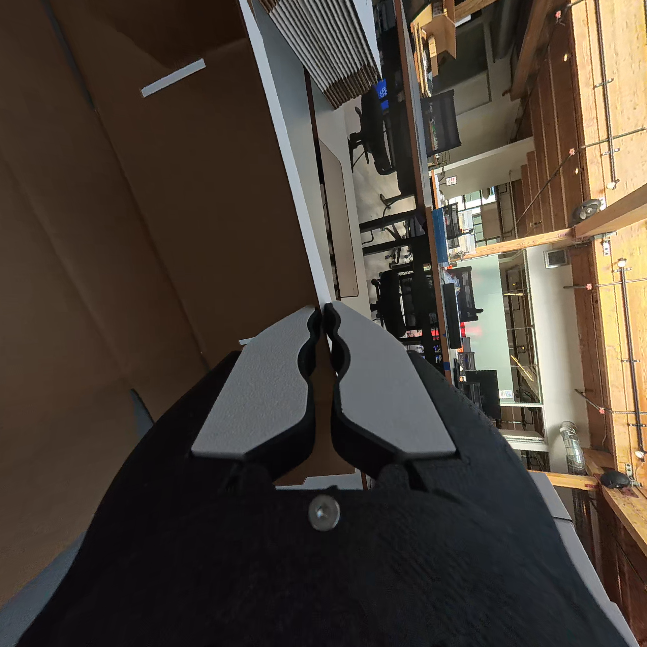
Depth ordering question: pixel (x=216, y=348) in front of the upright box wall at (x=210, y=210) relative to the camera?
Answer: No
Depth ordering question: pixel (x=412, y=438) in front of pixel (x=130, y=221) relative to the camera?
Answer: Yes
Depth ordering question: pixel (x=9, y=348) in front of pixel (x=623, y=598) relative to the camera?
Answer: Yes
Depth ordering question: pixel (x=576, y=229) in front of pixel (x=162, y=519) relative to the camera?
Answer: No
